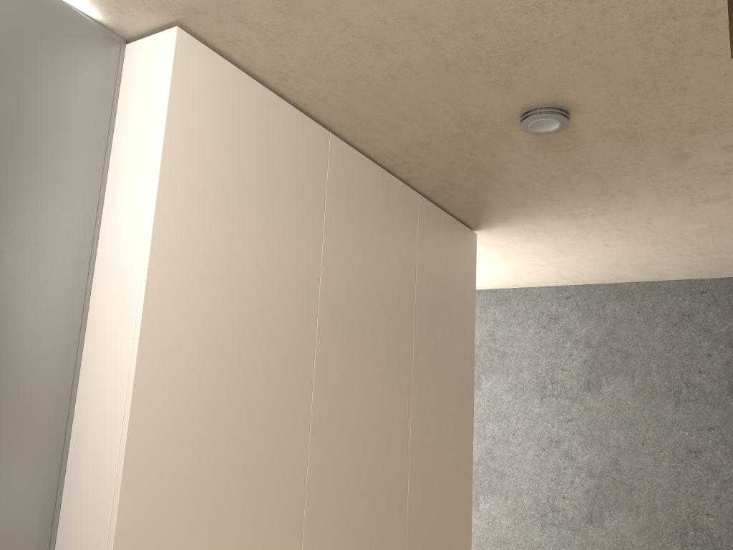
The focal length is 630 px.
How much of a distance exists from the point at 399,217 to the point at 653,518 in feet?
10.8

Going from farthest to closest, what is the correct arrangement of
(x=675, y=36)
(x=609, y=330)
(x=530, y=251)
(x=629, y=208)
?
(x=609, y=330), (x=530, y=251), (x=629, y=208), (x=675, y=36)

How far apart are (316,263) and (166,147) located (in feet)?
2.54

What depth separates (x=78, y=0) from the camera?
1781 millimetres

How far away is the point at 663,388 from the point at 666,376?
0.09m

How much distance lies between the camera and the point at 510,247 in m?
4.19

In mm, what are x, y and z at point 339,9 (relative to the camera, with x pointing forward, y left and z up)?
(1760, 74, 735)

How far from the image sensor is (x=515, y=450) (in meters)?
5.26

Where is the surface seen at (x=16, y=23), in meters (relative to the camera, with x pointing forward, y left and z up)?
(1.60, 0.88, 0.63)

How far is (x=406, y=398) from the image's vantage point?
295cm

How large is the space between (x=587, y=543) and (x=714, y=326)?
190cm

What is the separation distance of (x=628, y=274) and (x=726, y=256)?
30.7 inches

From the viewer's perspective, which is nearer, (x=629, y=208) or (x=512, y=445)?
(x=629, y=208)

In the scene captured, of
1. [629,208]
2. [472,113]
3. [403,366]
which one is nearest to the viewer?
[472,113]

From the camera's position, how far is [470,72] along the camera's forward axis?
2.05 meters

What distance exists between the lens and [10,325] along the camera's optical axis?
156cm

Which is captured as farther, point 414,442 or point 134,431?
point 414,442

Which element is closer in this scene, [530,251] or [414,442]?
[414,442]

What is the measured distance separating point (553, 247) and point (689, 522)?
2266 millimetres

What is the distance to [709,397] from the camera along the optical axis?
15.2ft

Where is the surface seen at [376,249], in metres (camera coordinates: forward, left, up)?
(2.78, -0.04, 0.11)

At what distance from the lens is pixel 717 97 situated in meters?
2.12

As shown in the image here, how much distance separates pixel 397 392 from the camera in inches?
113
